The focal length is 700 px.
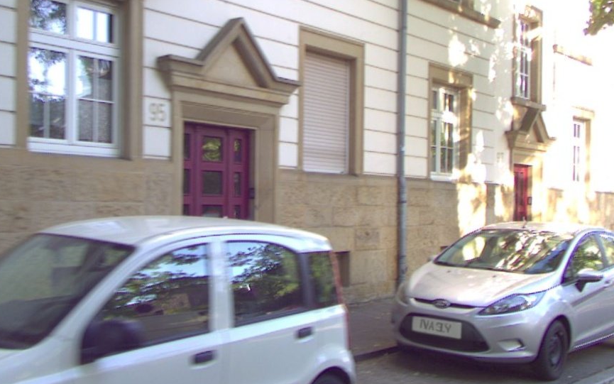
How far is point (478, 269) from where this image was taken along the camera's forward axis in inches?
300

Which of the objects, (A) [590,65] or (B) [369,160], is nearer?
(B) [369,160]

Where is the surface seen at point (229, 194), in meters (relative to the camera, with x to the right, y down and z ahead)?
(-1.03, 0.04, 9.28)

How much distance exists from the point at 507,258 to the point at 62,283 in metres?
5.60

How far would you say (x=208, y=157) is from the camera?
29.5ft

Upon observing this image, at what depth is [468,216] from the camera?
13.5 meters

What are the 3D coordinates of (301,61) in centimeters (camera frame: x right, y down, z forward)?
(-10, -176, 1004)

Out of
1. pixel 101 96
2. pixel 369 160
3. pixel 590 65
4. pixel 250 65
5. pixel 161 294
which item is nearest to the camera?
pixel 161 294

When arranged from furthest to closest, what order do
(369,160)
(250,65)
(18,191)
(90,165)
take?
(369,160) → (250,65) → (90,165) → (18,191)

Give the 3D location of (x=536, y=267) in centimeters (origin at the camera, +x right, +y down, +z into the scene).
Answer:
(231, 75, 765)

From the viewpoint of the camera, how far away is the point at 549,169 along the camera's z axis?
16615mm

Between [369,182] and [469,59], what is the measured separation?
13.0 ft

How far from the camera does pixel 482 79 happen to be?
46.4ft

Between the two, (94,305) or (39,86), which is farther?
(39,86)

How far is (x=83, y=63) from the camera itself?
311 inches

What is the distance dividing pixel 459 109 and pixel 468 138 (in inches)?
22.2

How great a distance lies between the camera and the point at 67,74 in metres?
7.36

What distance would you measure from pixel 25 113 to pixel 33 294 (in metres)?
3.85

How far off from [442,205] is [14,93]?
27.0 ft

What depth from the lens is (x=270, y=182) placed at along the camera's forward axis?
949 centimetres

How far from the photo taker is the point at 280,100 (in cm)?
951

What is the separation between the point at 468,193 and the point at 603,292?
5.72m

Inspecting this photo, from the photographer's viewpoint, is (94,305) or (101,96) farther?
(101,96)
